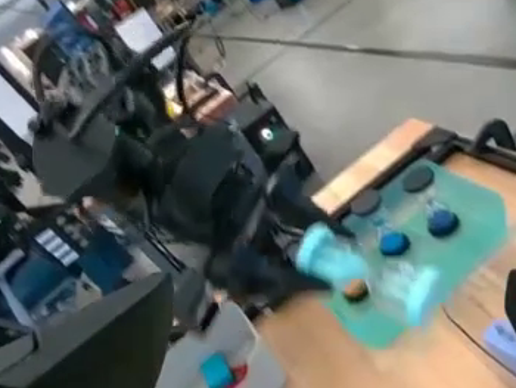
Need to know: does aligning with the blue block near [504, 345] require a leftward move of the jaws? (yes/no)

no

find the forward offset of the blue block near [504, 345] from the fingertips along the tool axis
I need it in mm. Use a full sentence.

Along the gripper's pointing direction, the blue block near [504, 345] lies ahead of the fingertips by 282 mm.

